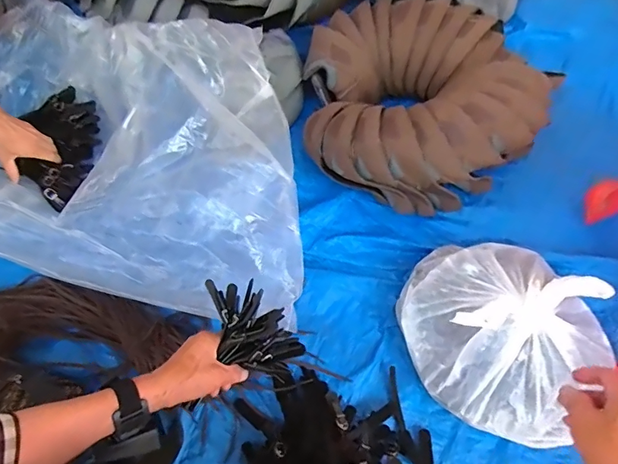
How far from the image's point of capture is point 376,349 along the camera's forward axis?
2.278 ft

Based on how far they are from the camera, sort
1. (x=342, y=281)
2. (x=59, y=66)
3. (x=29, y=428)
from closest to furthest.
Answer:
(x=29, y=428) → (x=342, y=281) → (x=59, y=66)

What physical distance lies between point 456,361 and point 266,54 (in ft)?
1.93

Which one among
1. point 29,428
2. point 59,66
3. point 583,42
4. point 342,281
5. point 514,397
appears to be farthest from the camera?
point 583,42

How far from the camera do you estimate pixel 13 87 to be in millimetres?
793

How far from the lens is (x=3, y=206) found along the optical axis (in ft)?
2.20

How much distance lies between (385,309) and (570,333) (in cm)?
24.7

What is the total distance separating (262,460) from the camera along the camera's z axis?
1.984 feet

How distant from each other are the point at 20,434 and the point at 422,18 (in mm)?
794

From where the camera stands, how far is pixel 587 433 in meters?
0.37

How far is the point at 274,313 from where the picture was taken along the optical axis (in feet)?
1.67

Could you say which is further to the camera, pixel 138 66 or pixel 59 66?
pixel 59 66

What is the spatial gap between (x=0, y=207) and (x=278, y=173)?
481 mm

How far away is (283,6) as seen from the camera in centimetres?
78.0

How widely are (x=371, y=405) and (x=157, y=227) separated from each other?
0.45m

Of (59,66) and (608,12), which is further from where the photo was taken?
(608,12)

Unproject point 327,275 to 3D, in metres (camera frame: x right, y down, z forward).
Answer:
(0.028, 0.076, 0.736)

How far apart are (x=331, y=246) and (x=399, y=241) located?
4.47 inches

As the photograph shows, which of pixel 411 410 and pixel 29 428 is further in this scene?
pixel 411 410

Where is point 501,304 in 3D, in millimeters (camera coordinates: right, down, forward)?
(241, 94, 571)

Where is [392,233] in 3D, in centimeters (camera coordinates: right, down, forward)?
(13.9, 0.5, 75.7)

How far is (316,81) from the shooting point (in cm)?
77.6

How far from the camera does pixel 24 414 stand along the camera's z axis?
341 mm
